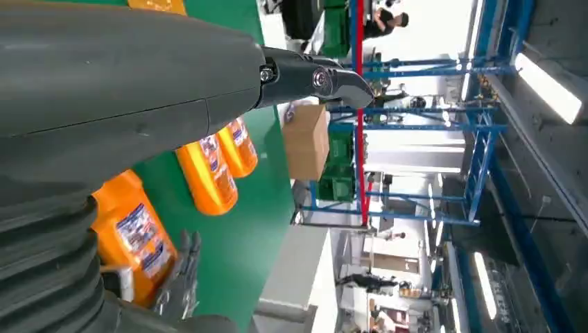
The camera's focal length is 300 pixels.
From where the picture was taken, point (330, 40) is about 90.0 in away.
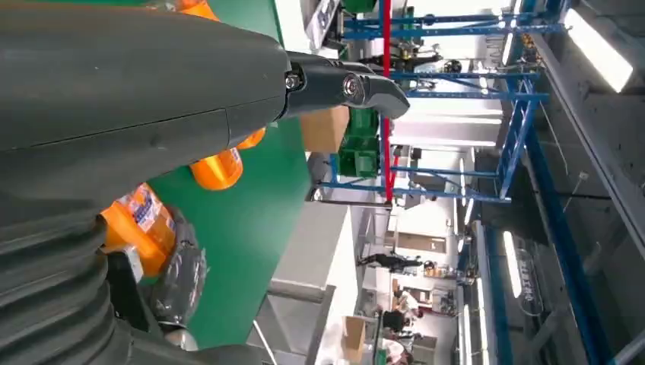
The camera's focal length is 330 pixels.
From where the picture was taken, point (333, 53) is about 50.3 in away.
